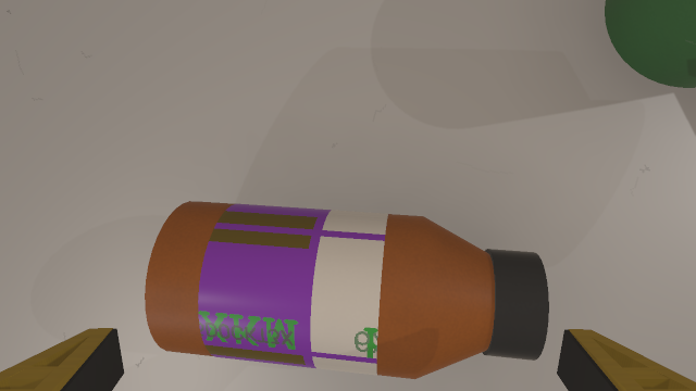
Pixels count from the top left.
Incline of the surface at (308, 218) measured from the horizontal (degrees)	63
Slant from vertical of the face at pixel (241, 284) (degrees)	81
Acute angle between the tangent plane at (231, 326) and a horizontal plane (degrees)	21
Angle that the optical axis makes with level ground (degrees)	82
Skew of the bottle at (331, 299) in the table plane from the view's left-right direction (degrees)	4
